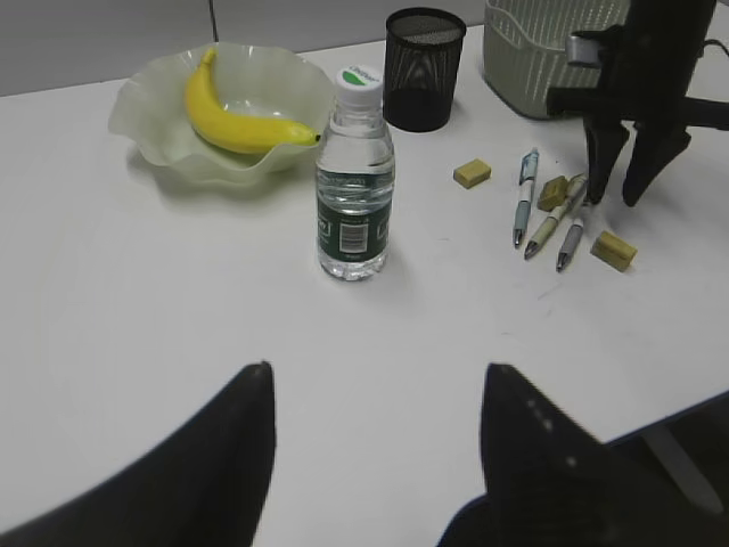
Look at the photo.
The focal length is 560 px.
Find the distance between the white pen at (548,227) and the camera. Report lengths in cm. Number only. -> 49.5
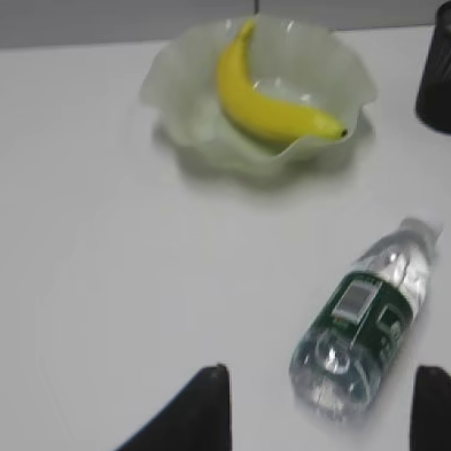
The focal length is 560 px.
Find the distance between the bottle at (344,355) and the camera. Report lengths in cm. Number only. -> 34.6
